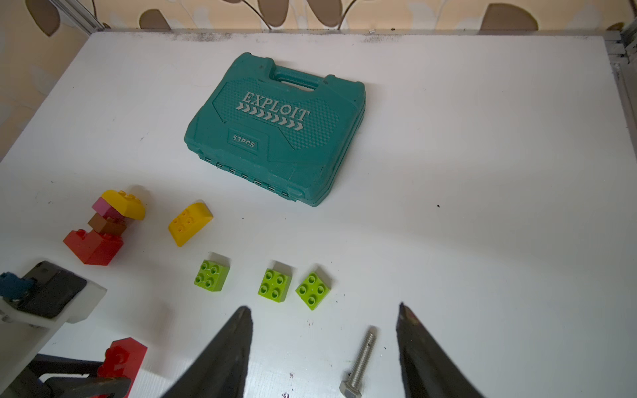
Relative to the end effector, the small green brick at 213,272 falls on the left.
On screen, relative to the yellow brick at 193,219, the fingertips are lower.
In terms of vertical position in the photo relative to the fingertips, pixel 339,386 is further down.
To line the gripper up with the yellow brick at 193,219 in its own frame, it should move 20 cm left and 9 cm down.
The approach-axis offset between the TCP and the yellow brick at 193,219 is 22 cm.
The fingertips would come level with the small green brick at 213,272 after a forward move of 17 cm.
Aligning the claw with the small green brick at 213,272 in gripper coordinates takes 15 cm left and 14 cm down.
